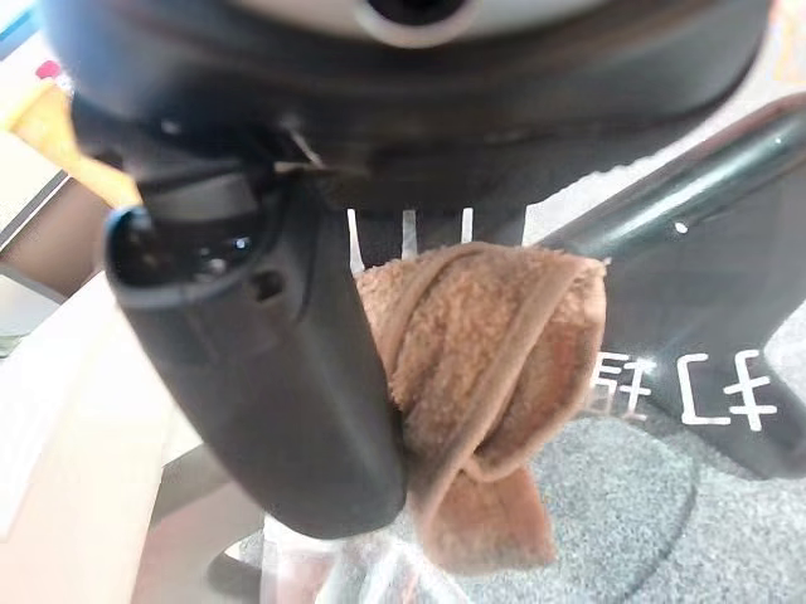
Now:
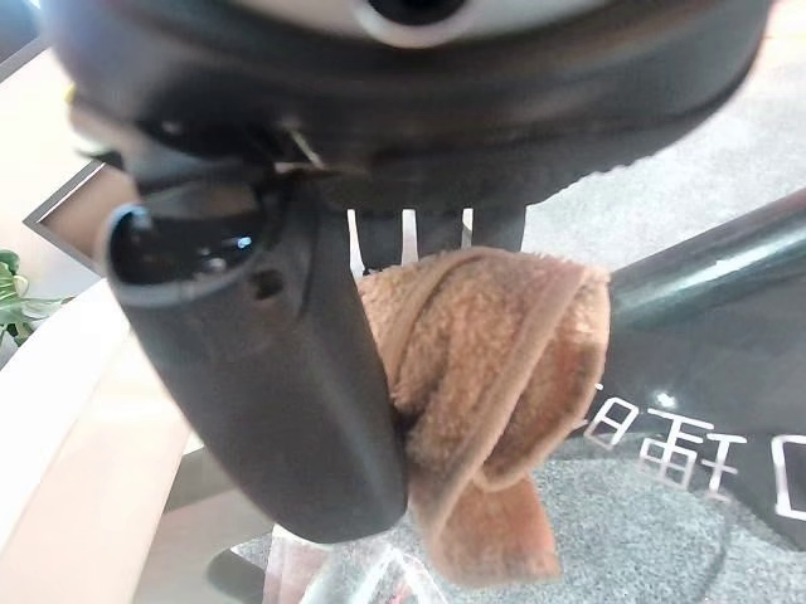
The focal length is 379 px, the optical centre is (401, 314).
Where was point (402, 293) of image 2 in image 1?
moved
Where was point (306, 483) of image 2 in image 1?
on the gripper
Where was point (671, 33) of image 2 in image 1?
on the gripper
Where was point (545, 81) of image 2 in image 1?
on the gripper
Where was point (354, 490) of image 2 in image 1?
on the gripper
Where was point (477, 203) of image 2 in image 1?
on the gripper
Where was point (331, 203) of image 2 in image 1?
on the gripper
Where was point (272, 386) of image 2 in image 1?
on the gripper
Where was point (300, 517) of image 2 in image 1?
on the gripper
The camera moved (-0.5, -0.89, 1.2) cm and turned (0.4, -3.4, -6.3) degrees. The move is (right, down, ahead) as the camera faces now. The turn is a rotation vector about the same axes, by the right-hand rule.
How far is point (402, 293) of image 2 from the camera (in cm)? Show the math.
In image 1: it moved, so can't triangulate
Depth by eye ≈ 8.4 cm
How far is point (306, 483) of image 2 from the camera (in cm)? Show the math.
In image 1: it moves with the camera, so can't triangulate
Depth by eye ≈ 7.5 cm
